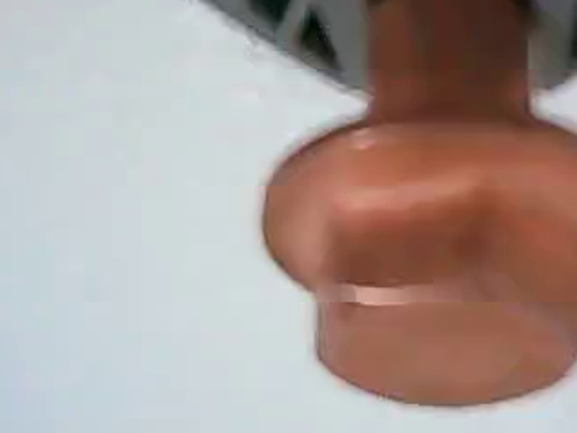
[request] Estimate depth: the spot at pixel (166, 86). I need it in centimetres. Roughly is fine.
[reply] 30 centimetres
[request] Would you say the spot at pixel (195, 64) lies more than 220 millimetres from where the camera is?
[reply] Yes
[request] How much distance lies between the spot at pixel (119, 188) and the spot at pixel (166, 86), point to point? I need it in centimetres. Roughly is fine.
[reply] 4 centimetres
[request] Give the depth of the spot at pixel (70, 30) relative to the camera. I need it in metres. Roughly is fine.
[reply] 0.29 metres
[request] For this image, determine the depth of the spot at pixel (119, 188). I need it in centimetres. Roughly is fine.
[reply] 30 centimetres
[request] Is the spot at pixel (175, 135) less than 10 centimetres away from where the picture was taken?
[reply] No
